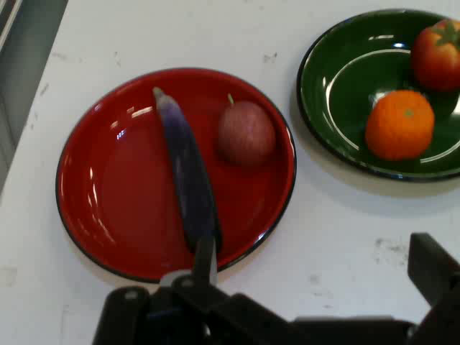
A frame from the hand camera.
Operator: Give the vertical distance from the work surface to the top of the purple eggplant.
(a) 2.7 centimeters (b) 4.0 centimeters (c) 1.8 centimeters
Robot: b
